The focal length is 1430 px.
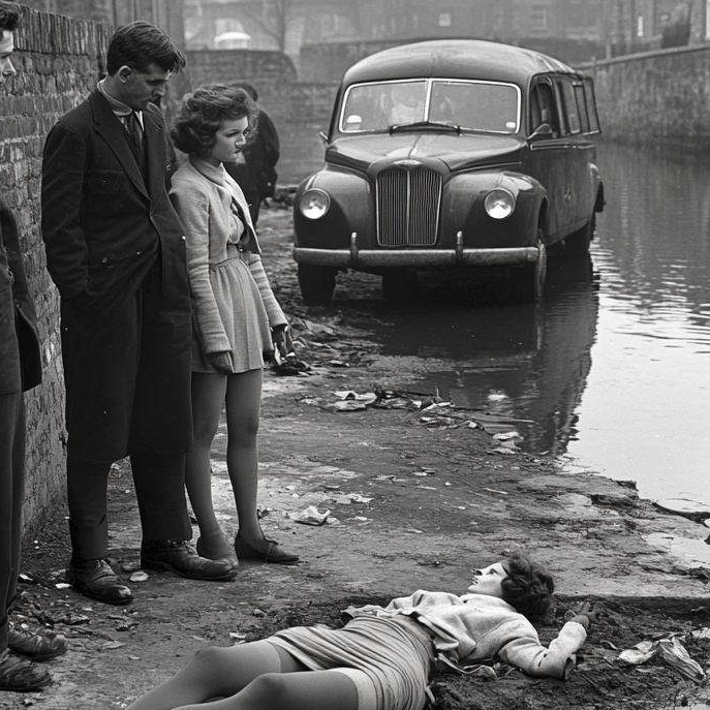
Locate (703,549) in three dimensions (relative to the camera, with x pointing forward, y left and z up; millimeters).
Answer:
(5994, -1457, -813)

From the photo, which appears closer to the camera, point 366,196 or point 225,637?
point 225,637

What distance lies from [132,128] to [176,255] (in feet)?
1.51

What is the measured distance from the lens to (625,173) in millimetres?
32673

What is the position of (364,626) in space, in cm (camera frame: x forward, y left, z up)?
(421, -3, -80)

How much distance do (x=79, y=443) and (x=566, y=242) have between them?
12.3m

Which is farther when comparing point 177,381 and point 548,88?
point 548,88

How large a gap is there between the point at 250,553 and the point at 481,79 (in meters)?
9.26

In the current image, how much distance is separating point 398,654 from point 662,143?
136 ft

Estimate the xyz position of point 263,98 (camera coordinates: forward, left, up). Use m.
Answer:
(60.26, 3.86, 10.76)

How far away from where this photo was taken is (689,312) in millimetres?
12636

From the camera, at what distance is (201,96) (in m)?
5.04

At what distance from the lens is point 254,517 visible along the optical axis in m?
5.47

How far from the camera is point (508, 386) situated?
9.53 metres

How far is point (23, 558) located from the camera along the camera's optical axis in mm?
5323

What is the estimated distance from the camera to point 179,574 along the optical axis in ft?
17.1

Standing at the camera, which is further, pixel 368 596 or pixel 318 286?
pixel 318 286

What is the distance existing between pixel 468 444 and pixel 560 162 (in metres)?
7.13

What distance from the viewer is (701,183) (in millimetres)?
28528

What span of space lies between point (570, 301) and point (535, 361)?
315cm

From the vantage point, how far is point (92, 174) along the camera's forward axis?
4835mm

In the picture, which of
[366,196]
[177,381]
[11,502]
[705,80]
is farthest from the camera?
[705,80]

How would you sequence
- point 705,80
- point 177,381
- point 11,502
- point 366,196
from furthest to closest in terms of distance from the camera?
point 705,80 → point 366,196 → point 177,381 → point 11,502
